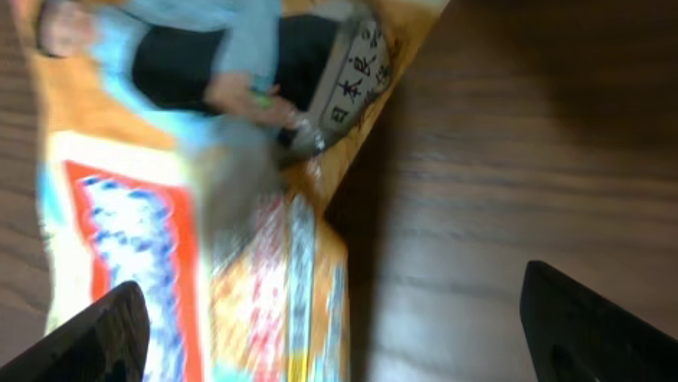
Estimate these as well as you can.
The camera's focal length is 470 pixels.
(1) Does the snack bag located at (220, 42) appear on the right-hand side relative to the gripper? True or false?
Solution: false
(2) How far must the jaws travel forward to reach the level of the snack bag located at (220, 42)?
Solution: 3.4 centimetres
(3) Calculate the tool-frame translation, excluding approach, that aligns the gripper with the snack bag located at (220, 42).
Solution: left: 2.3 centimetres and up: 4.7 centimetres
